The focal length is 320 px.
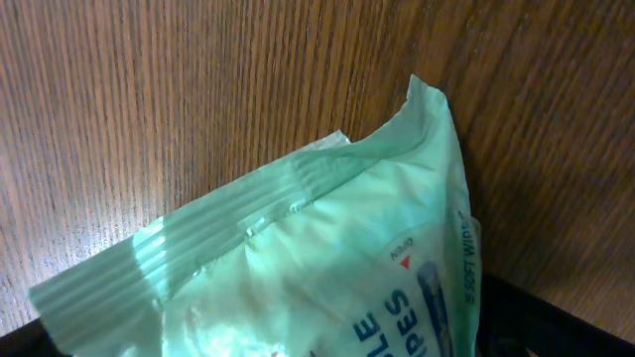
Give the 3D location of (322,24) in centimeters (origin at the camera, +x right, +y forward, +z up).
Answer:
(0.1, 7.6, 3.7)

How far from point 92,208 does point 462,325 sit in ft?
0.348

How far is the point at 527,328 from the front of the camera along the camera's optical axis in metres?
0.063

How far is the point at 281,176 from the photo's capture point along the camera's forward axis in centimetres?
6.6

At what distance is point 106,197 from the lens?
0.316 feet

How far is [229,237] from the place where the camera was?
0.062 metres

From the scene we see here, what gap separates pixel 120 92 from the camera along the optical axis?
0.085m

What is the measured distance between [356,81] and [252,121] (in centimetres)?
2.9

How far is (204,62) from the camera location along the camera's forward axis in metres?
0.081

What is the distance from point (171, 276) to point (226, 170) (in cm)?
3.9

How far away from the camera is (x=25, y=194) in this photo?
98 millimetres

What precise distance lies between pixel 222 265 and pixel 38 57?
7.7 centimetres

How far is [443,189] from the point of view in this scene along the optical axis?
0.069m

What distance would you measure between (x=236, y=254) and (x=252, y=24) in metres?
0.054

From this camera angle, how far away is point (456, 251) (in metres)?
0.067

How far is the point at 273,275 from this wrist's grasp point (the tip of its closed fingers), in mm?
43

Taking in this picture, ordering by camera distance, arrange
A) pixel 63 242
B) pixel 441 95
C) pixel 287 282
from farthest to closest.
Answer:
pixel 63 242
pixel 441 95
pixel 287 282

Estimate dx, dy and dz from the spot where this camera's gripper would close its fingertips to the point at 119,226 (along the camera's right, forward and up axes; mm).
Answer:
(-61, 4, 19)

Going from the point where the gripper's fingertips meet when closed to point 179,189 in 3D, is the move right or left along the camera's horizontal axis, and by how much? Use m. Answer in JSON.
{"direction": "left", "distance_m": 0.040}

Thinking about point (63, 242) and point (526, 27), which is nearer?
point (526, 27)

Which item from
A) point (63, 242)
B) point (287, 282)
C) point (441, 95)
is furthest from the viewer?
point (63, 242)

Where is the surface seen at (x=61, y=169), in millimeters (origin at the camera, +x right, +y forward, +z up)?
(-76, 94, 3)

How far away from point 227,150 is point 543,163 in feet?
0.277

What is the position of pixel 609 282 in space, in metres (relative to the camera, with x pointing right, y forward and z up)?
(0.087, 0.095, -0.031)

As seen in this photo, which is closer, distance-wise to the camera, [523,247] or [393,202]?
[393,202]
